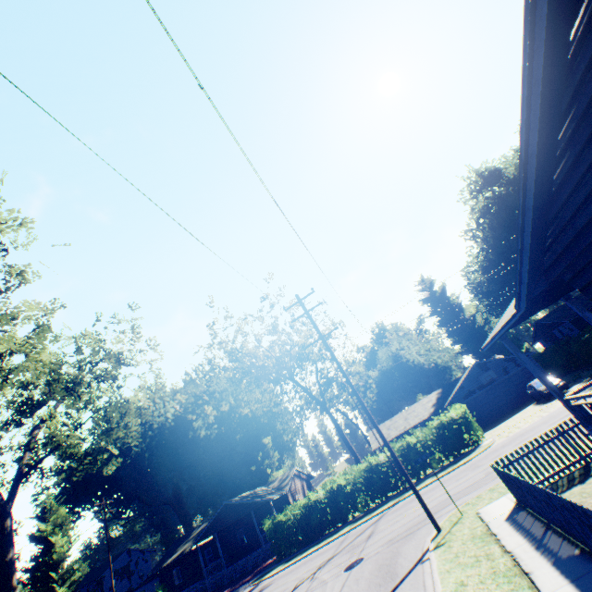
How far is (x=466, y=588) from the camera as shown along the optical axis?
6.97 meters

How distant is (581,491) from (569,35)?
11.0 metres

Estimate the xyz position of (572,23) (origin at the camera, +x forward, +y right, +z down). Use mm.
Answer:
(3611, 3369, -3324)

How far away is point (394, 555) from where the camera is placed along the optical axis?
1174cm

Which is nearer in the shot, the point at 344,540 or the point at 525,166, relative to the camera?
the point at 525,166

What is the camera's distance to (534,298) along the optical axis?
720 centimetres

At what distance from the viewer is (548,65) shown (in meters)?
3.69

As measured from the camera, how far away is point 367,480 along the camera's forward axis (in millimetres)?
24766

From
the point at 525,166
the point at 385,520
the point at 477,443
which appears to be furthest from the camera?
the point at 477,443

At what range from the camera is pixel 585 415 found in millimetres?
8555

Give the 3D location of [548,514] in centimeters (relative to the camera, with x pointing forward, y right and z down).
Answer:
(716, 612, 529)

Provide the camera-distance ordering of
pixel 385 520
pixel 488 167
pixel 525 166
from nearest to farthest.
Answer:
pixel 525 166 → pixel 385 520 → pixel 488 167

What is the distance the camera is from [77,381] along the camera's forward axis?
1722cm

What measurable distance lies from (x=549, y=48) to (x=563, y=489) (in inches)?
458

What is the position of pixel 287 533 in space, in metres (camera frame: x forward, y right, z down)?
(25.14, -0.75, 20.15)

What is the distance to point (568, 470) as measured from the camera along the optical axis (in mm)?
9750

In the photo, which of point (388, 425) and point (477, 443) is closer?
point (477, 443)

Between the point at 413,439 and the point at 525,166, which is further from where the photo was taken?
the point at 413,439

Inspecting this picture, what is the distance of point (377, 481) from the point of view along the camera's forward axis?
2427 cm

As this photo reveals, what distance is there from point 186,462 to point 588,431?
222 ft

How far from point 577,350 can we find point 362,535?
3048cm

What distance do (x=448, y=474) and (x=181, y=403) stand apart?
56516mm

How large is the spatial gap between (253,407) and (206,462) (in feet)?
43.3
